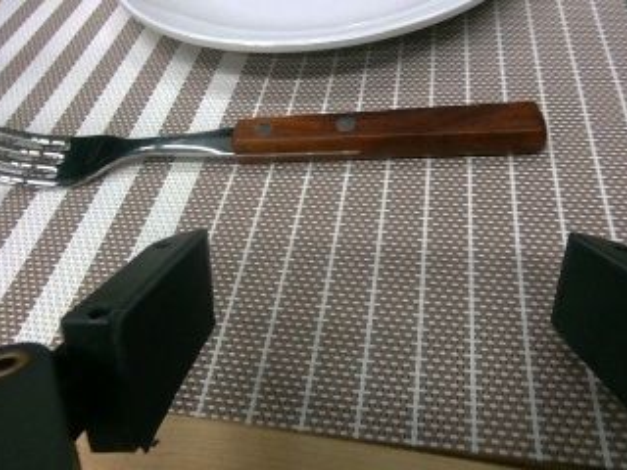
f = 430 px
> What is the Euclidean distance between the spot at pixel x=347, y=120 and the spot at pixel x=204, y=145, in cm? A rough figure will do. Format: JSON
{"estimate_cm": 5}
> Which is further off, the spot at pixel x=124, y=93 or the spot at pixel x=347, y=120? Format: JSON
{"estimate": "spot at pixel x=124, y=93"}
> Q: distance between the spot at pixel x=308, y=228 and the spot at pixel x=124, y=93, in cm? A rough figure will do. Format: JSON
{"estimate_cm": 11}
